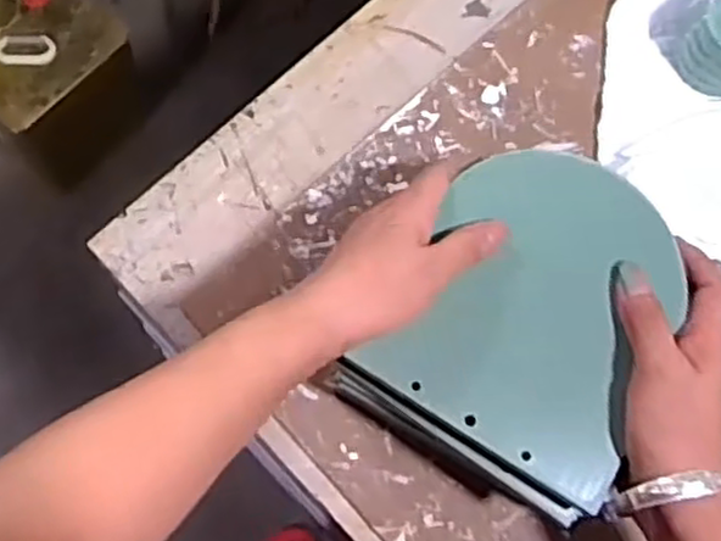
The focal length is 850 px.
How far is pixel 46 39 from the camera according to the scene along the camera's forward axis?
4.060ft

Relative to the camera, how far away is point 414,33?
25.27 inches

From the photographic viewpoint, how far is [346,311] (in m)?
0.431

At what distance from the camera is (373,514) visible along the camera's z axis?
0.547 metres

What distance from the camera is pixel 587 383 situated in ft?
1.580

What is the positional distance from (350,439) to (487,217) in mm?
165

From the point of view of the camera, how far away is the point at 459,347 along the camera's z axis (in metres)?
0.481

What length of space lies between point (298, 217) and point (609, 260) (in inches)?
7.95

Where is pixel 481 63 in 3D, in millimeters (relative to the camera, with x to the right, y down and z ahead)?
(89, -153, 638)

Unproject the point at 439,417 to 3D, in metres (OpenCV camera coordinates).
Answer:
(0.039, 0.075, 0.469)

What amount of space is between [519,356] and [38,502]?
0.258 metres

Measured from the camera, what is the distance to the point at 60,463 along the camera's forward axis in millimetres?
368

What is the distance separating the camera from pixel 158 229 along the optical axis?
0.580 meters

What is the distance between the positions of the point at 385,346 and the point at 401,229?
0.064m

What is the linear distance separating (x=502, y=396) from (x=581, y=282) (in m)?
0.078

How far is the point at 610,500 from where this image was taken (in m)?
0.468

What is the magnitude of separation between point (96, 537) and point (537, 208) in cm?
29.1

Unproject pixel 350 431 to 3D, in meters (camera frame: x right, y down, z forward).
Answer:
(-0.008, 0.100, 0.556)
